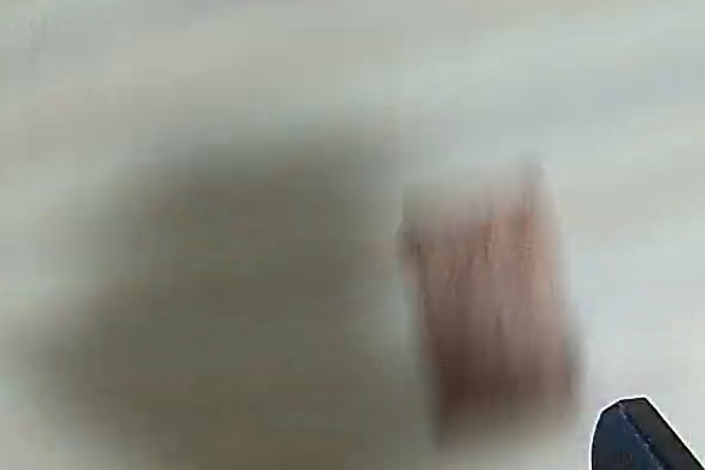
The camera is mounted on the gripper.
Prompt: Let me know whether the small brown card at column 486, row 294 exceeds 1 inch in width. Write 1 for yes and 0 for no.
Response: 1

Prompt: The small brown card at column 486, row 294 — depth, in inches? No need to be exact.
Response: 10

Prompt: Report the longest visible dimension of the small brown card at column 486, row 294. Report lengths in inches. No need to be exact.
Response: 3

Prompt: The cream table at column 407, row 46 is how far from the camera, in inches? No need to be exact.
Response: 11

